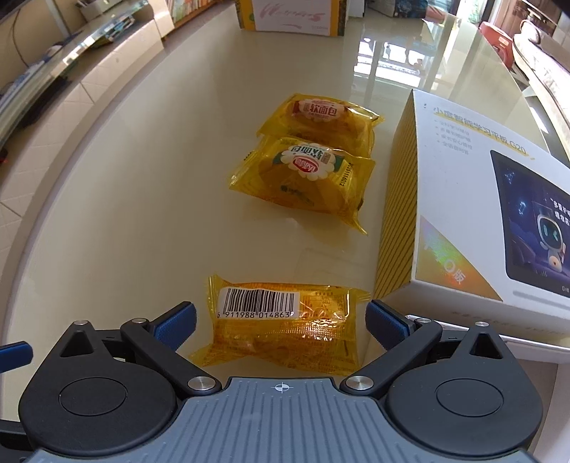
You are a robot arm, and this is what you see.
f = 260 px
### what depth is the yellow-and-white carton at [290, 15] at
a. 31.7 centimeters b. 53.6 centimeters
a. 31.7 centimeters

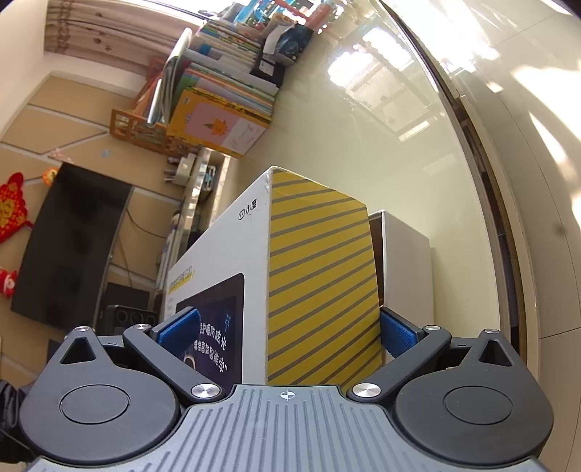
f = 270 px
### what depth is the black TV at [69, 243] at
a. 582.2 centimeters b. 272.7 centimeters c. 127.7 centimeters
c. 127.7 centimeters

